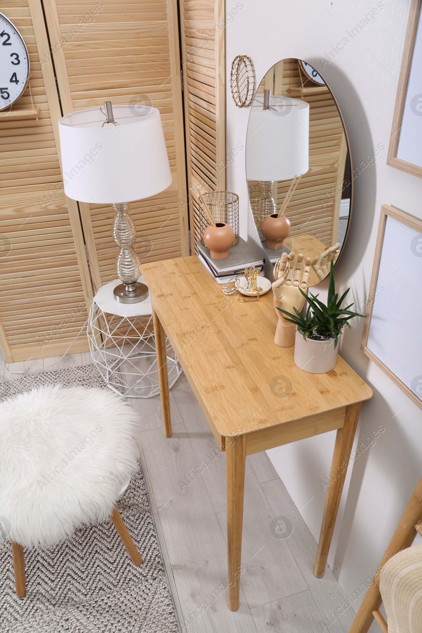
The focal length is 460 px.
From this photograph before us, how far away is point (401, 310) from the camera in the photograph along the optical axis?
0.89 m

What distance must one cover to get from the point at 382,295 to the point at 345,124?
361mm

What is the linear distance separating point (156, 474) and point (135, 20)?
175 cm

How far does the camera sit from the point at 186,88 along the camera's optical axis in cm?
195

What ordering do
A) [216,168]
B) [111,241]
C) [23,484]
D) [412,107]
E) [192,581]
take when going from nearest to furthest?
[412,107] → [23,484] → [192,581] → [216,168] → [111,241]

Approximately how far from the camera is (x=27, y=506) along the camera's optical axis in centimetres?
115

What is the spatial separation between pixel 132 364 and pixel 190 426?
0.51 metres

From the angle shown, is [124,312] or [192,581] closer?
[192,581]

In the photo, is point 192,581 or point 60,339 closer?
point 192,581

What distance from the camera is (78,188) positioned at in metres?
1.60

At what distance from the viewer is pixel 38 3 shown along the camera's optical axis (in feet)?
5.42

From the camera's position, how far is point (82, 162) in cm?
152

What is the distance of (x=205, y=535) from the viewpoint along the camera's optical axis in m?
1.51

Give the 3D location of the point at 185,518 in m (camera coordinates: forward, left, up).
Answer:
(1.56, 0.09, -0.69)

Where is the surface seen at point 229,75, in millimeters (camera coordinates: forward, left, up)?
(1551, -64, 817)

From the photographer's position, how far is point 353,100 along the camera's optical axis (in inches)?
36.7

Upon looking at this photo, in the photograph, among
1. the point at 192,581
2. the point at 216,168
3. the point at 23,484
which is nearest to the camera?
the point at 23,484

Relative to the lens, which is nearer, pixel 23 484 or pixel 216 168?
pixel 23 484

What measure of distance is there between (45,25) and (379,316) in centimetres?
162

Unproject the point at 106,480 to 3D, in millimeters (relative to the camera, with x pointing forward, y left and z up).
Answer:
(1213, 275, -434)

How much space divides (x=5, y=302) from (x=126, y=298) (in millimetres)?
655

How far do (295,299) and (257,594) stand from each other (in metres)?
0.89

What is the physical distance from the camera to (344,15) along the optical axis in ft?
2.99
